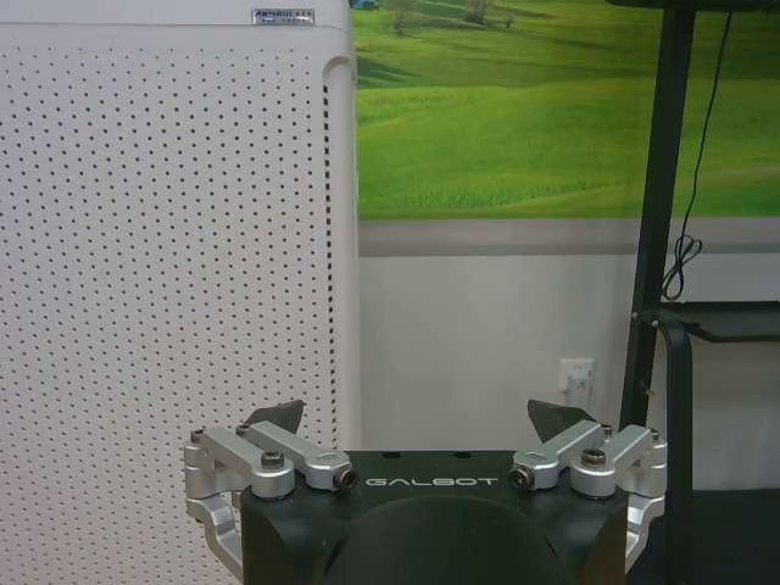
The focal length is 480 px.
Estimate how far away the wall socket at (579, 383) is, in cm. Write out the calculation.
Physical span ≈ 7.9 cm
Opposite edges: (558, 383), (592, 383)
Span in pixels = 592 − 558 = 34 px
Depth = focal length × physical span / span in pixels = 480 × 7.9 / 34 = 111.5 cm
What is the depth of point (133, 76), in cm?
54.2
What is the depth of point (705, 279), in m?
1.143
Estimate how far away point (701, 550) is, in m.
1.025
